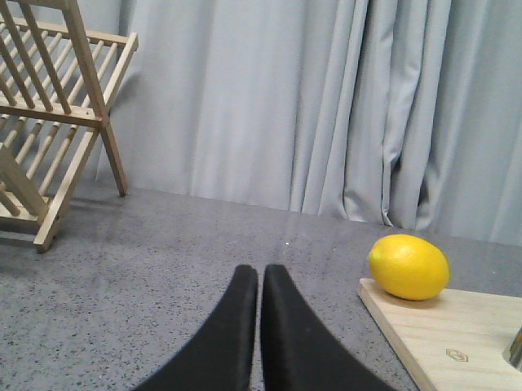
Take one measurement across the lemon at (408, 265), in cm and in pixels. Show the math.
Physical span ≈ 6.3 cm
Edges: (399, 296), (418, 238)
Apparent span = sqrt((418 - 399)^2 + (296 - 238)^2) = 61 px
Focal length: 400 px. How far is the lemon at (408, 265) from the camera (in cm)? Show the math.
Distance from the camera = focal length * physical span / apparent span = 400 * 6.3 / 61 = 41.3 cm
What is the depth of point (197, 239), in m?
0.552
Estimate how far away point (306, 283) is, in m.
0.467
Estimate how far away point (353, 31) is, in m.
0.718
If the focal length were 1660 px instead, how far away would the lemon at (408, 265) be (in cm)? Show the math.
Distance from the camera = focal length * physical span / apparent span = 1660 * 6.3 / 61 = 171.4 cm
